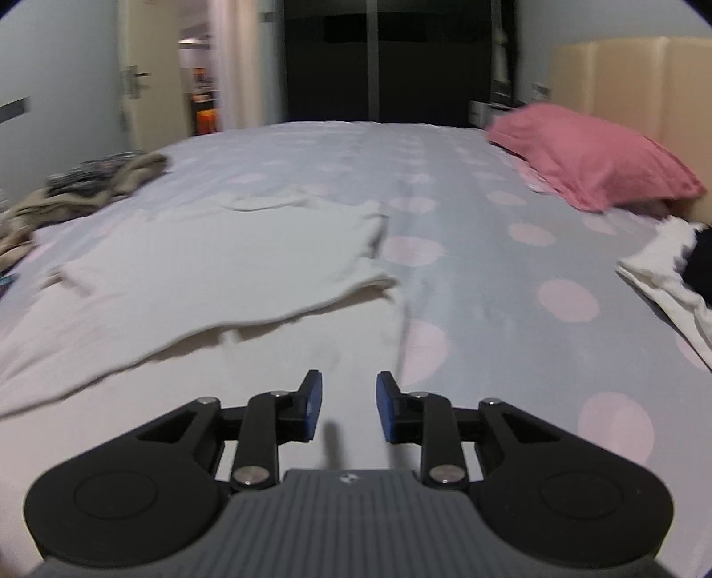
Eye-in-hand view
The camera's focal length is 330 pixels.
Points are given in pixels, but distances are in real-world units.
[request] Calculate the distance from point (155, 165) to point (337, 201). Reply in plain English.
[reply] In the real scene, point (155, 165) and point (337, 201) are separated by 59.9 centimeters, point to point.
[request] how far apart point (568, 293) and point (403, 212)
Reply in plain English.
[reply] From point (568, 293) to point (403, 212) it is 25.2 centimeters.
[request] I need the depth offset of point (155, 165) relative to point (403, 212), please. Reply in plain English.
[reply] Relative to the camera, point (155, 165) is deeper than point (403, 212) by 27.9 centimeters.
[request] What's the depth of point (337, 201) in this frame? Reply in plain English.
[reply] The estimated depth of point (337, 201) from the camera is 50.0 centimeters.
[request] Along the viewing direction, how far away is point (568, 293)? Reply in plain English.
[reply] Relative to the camera, point (568, 293) sits at a depth of 29.2 centimeters.
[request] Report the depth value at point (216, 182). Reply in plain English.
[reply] The camera is separated from point (216, 182) by 63.5 centimeters.
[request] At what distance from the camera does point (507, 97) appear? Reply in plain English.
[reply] In camera coordinates, point (507, 97) has a depth of 198.7 centimeters.
